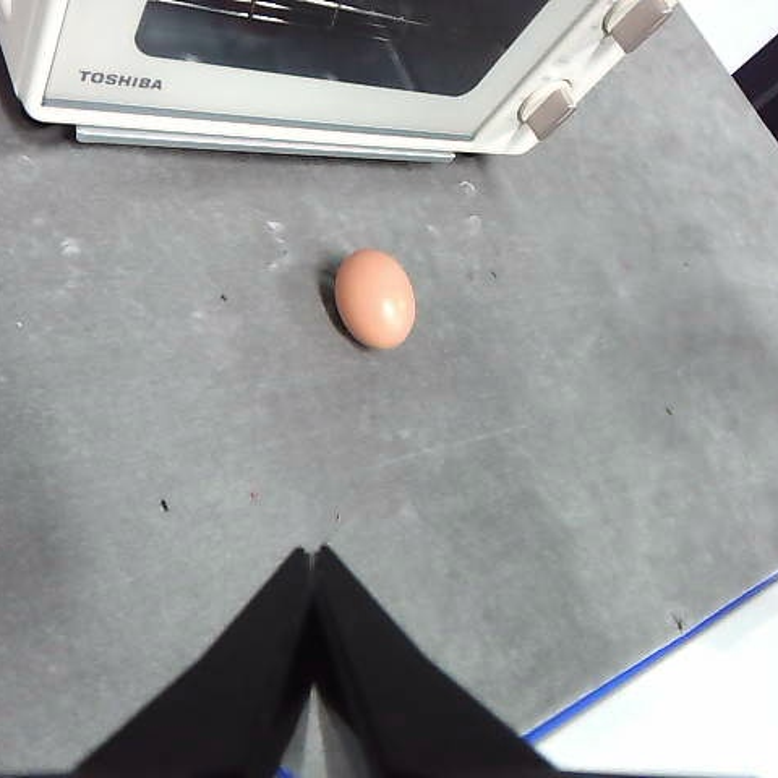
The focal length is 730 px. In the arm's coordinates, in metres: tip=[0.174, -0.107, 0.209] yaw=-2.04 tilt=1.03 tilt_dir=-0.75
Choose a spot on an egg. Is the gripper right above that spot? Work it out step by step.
Egg: at (376, 300)
Where the gripper would land: (87, 752)
Offset right in the picture ≈ 0.107 m
Offset up in the picture ≈ 0.224 m
Picture right, in the arm's axes = (cos(yaw), sin(yaw)) = (cos(-2.04), sin(-2.04)) = (-0.452, -0.892)
Picture up, in the arm's axes = (-sin(yaw), cos(yaw)) = (0.892, -0.452)
Move = offset right × picture right + offset up × picture up = 0.107 × (-0.452, -0.892) + 0.224 × (0.892, -0.452) = (0.151, -0.197) m
Target = tip + move = (0.174, -0.107) + (0.151, -0.197) = (0.325, -0.304) m
Distance to move = √(0.151² + (-0.197)²) = 0.248 m
Lined up (within 0.02 m)? 0.248 ≥ 0.02, so no
